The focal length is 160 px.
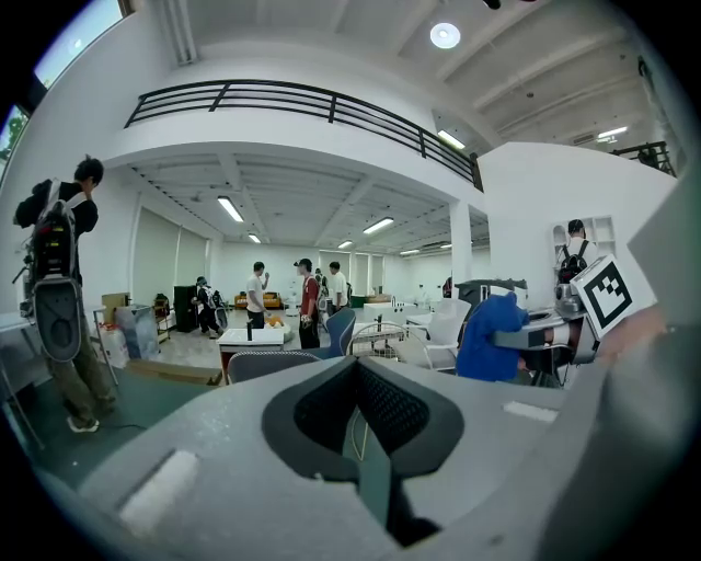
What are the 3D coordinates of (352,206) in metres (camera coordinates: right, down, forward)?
(-0.031, -1.341, 2.969)

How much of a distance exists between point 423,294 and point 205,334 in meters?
6.36

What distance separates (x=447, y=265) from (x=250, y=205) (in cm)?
593.0

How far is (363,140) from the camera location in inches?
63.26

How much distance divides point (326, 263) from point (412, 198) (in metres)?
3.87

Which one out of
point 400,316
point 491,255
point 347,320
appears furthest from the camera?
point 400,316

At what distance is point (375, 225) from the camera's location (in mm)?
3615

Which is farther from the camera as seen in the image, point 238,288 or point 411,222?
point 238,288

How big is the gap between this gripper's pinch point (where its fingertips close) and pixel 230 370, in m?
0.64

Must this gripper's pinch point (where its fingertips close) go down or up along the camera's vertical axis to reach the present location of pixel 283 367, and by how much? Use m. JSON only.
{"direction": "down", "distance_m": 0.254}

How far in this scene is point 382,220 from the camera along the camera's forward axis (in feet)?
10.90

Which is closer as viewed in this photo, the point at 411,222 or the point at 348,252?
the point at 411,222

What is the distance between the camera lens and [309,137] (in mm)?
1385

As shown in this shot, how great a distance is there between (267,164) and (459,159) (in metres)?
3.49

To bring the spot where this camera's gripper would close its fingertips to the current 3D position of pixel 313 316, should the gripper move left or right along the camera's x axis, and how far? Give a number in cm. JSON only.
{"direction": "left", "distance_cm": 60.3}

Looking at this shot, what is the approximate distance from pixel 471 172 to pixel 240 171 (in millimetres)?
4322

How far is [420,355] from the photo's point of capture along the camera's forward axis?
4.090 feet

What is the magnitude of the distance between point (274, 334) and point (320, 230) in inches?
164.09

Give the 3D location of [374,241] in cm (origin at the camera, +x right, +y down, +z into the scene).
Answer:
(65.7, -117.7, 527.5)

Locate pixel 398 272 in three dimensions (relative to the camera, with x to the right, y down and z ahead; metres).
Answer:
(1.540, -0.192, 5.636)

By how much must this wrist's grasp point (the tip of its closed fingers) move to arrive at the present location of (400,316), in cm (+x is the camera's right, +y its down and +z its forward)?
(130.1, 102.6, 439.2)

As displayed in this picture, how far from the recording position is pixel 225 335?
131.7 cm

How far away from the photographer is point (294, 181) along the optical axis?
7.774ft

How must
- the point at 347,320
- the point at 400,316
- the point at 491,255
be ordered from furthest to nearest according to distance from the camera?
1. the point at 400,316
2. the point at 491,255
3. the point at 347,320

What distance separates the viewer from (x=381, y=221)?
3363mm

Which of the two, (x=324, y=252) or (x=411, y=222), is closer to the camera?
(x=411, y=222)

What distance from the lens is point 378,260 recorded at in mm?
5746
